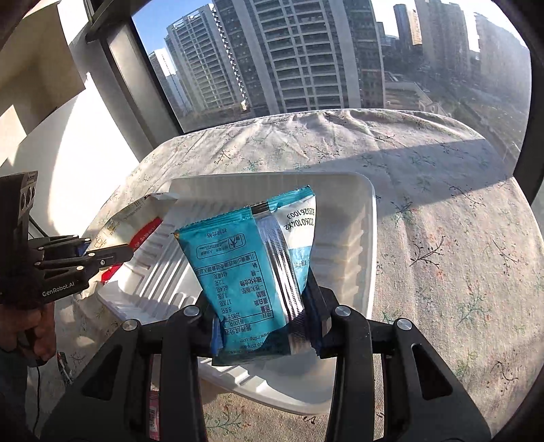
[INFO] point (306,48) or the blue snack packet near (248,269) nearer camera: blue snack packet near (248,269)
[INFO] lens-to-point (88,258) distance (mm): 133
[INFO] point (364,104) depth (from camera) (mm): 396
[INFO] point (255,327) distance from lens (mm): 80
